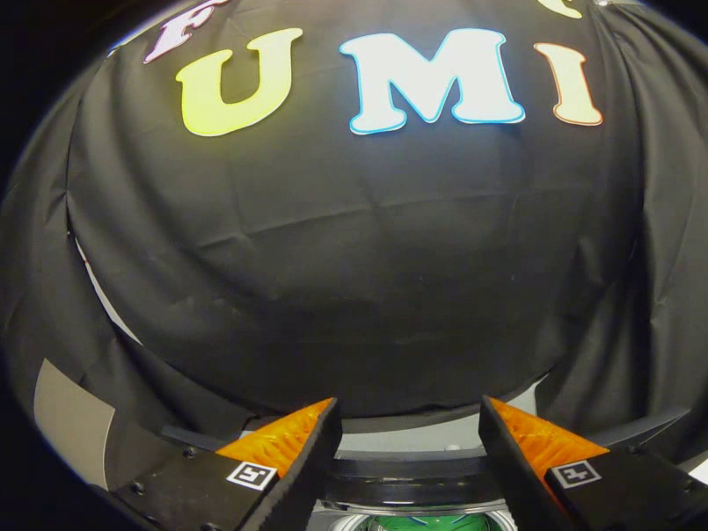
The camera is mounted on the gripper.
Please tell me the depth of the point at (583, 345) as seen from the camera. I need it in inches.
27.1 inches
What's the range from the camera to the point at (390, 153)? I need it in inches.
21.0 inches
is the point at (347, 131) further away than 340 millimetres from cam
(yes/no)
yes
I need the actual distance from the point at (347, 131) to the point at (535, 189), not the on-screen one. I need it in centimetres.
43.7 centimetres
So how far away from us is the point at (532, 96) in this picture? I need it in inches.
16.4 inches
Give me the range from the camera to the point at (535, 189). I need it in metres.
0.523 metres
